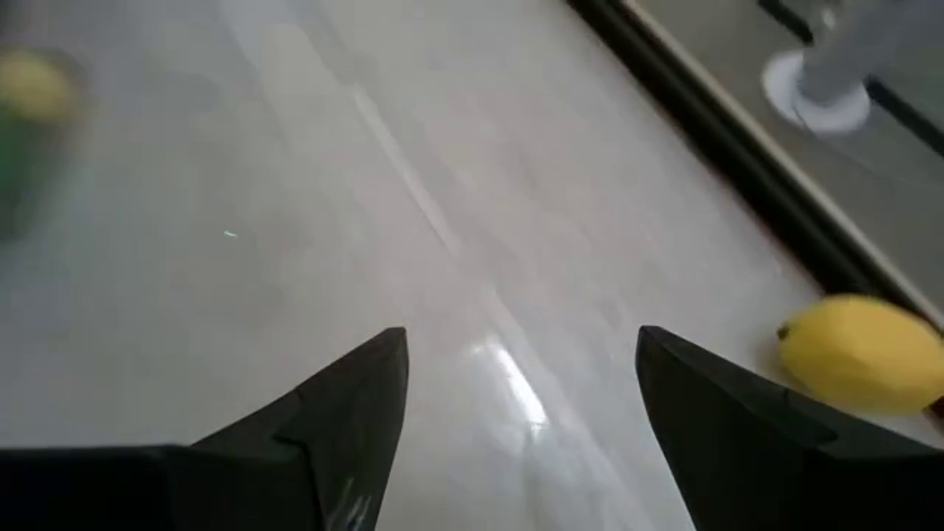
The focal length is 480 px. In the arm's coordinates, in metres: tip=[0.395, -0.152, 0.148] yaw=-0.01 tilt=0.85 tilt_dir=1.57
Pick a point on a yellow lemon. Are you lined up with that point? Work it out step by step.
Yellow lemon: at (860, 348)
Spot straight below the gripper: (503, 444)
Gap right in the image ≈ 0.163 m
Gap up in the image ≈ 0.036 m
Image right, in the arm's axes = (cos(yaw), sin(yaw)) = (cos(-0.01), sin(-0.01)) = (1.000, -0.010)
Image up, in the arm's axes = (-sin(yaw), cos(yaw)) = (0.010, 1.000)
Move = gap right × image right + gap up × image up = 0.163 × (1.000, -0.010) + 0.036 × (0.010, 1.000) = (0.163, 0.034) m
New position = tip + move = (0.395, -0.152) + (0.163, 0.034) = (0.558, -0.118) m
Distance to move = √(0.163² + 0.034²) = 0.167 m
Lined up (within 0.02 m)? 0.167 ≥ 0.02, so no
